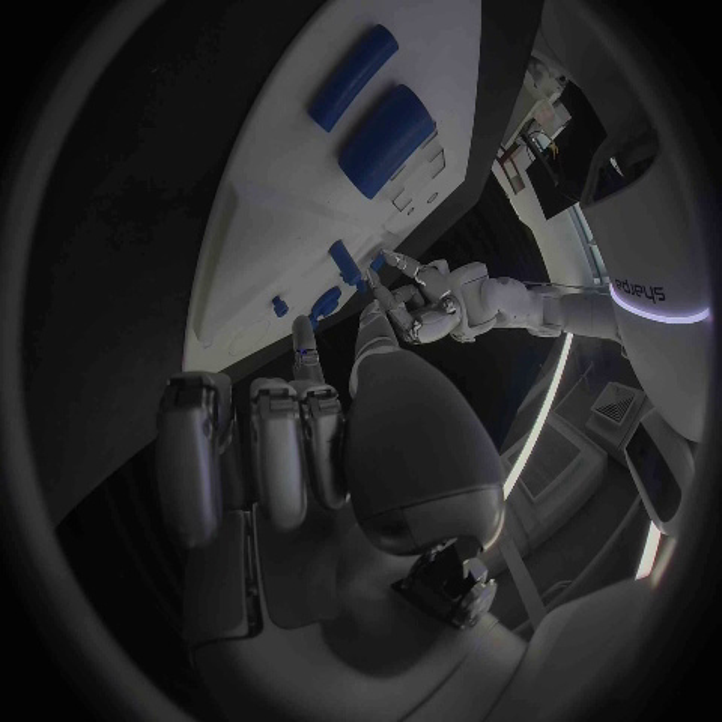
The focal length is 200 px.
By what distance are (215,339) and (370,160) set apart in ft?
0.619

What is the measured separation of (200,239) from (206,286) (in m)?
0.024

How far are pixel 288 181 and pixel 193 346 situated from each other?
14.4 cm

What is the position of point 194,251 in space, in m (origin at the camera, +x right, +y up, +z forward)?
(-0.101, 0.055, 0.096)

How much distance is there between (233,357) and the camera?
25.2 centimetres

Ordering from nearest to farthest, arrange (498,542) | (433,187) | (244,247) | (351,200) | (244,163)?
(244,163) → (244,247) → (351,200) → (433,187) → (498,542)

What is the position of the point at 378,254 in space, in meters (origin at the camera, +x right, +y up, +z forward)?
(0.041, 0.155, 0.348)

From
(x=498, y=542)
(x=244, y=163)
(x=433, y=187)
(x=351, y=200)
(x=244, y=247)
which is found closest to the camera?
(x=244, y=163)

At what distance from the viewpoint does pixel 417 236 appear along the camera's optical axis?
46.3cm

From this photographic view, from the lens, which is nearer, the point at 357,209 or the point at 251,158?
the point at 251,158

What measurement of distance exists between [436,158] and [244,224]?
17.9cm

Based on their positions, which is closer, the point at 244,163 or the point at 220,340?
the point at 244,163

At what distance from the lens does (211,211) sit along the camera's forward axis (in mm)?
85

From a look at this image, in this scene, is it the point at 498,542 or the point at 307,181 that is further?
the point at 498,542

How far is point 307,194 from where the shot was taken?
12.4 centimetres

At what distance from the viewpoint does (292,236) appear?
0.129 meters

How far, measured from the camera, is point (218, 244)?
91 millimetres

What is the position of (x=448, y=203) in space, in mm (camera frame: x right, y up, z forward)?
(216, 292, 386)

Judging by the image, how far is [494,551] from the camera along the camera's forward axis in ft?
4.887

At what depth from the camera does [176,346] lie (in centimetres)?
13.9

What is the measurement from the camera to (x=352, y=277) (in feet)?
0.617

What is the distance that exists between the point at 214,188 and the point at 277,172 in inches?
1.44

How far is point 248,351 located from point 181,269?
0.196 m
